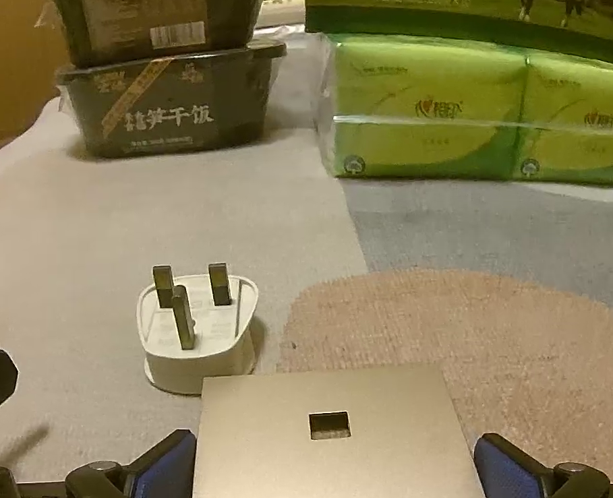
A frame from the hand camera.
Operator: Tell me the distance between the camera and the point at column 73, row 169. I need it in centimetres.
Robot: The depth is 39.1 cm.
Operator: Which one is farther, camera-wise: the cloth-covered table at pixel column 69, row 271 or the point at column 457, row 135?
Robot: I'd go with the point at column 457, row 135.
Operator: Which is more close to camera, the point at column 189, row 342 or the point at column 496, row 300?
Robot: Looks like the point at column 189, row 342.
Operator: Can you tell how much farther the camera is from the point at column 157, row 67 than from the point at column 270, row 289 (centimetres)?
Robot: The gap is 13.1 cm.
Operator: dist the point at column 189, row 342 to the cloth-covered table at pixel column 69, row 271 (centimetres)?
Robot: Looks like 12.4 cm.
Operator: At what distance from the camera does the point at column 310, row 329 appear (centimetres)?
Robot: Somewhere near 20.4 cm.
